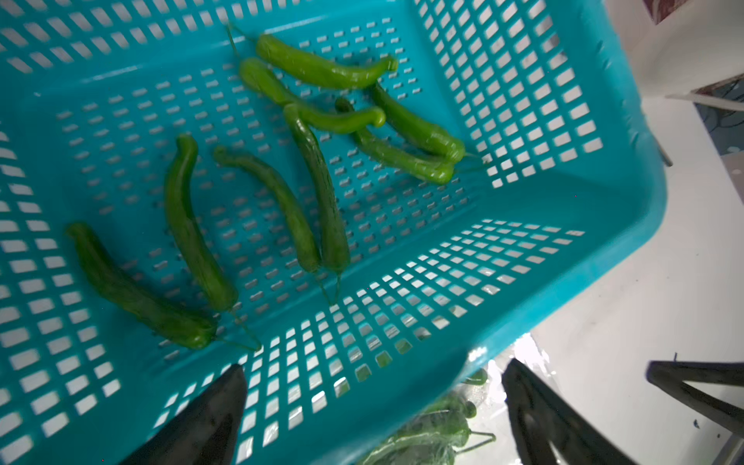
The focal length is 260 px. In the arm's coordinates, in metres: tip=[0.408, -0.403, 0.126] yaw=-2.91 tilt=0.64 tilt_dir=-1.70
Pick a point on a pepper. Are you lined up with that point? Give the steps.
Pepper: pixel (311, 68)
Where the gripper would land, going straight down: (349, 339)
Error right in the image: about -0.022 m
Error up in the image: about 0.168 m
Image right, in the arm's axes = (cos(yaw), sin(yaw)) = (cos(-2.91), sin(-2.91)) = (-0.973, -0.230)
Image up, in the arm's axes = (-sin(yaw), cos(yaw)) = (0.230, -0.973)
Move = error right * image right + error up * image up = -0.022 * (-0.973, -0.230) + 0.168 * (0.230, -0.973) = (0.060, -0.158) m
Target = tip + move = (0.408, -0.403) + (0.060, -0.158) = (0.468, -0.561) m
Length of the move = sqrt(0.060^2 + (-0.158)^2) = 0.169 m
Lined up (within 0.02 m)? 0.169 >= 0.02, so no
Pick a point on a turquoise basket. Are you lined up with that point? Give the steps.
Turquoise basket: pixel (474, 254)
Where the gripper would land, going straight down: (349, 339)
Error right in the image: about 0.081 m
Error up in the image: about 0.044 m
Image right, in the arm's axes = (cos(yaw), sin(yaw)) = (cos(-2.91), sin(-2.91)) = (-0.973, -0.230)
Image up, in the arm's axes = (-sin(yaw), cos(yaw)) = (0.230, -0.973)
Move = error right * image right + error up * image up = 0.081 * (-0.973, -0.230) + 0.044 * (0.230, -0.973) = (-0.069, -0.061) m
Target = tip + move = (0.408, -0.403) + (-0.069, -0.061) = (0.339, -0.464) m
Length of the move = sqrt((-0.069)^2 + (-0.061)^2) = 0.092 m
Lined up (within 0.02 m)? 0.092 >= 0.02, so no
